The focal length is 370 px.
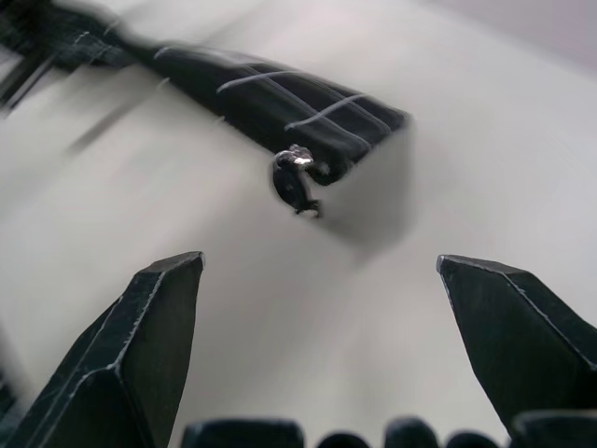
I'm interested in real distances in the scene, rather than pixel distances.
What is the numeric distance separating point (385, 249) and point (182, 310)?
0.473 ft

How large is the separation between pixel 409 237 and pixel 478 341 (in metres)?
0.127

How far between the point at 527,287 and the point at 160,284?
7.2 centimetres

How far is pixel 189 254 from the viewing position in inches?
4.14

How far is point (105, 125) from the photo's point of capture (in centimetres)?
26.1

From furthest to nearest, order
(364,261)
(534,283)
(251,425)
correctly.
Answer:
1. (364,261)
2. (534,283)
3. (251,425)

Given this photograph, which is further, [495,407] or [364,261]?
[364,261]

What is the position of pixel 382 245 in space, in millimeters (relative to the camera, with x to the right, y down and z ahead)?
(50, 12, 205)

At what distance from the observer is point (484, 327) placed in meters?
0.080

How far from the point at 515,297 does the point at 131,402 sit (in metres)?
0.072

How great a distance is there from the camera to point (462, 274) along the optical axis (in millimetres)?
92

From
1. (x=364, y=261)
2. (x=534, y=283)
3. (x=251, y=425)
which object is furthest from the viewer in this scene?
(x=364, y=261)

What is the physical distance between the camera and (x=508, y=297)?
0.240 feet

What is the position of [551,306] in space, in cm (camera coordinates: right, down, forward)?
(4.8, 1.5, 6.8)

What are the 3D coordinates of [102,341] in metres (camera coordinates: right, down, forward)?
(-0.031, 0.019, 0.060)

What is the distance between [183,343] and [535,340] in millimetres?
69

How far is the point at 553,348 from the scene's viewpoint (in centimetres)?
6.2

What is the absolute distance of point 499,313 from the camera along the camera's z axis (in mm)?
75

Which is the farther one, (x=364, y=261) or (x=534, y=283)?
(x=364, y=261)

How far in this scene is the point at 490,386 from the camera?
0.255 ft

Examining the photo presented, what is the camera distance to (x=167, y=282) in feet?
0.243
